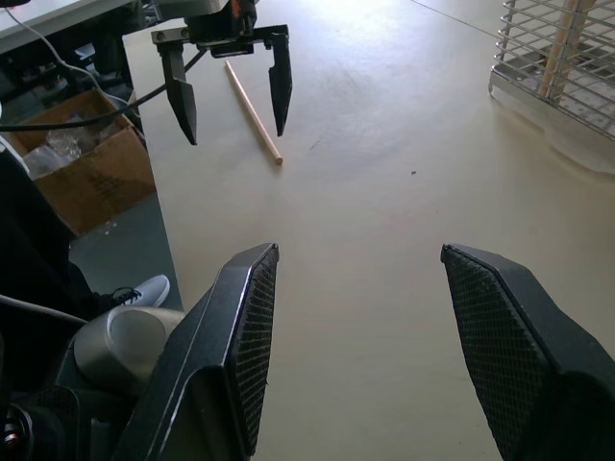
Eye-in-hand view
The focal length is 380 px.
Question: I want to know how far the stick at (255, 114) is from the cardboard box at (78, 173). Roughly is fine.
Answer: ~101 cm.

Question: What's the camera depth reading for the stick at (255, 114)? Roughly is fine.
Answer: ~39 cm.

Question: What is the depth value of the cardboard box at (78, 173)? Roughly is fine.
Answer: ~117 cm.

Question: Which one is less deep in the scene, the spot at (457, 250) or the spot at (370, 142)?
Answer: The spot at (457, 250).

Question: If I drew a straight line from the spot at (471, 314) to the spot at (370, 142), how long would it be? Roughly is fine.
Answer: ~27 cm.

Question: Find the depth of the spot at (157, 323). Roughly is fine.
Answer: ~40 cm.

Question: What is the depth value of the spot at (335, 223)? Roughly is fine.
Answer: ~28 cm.

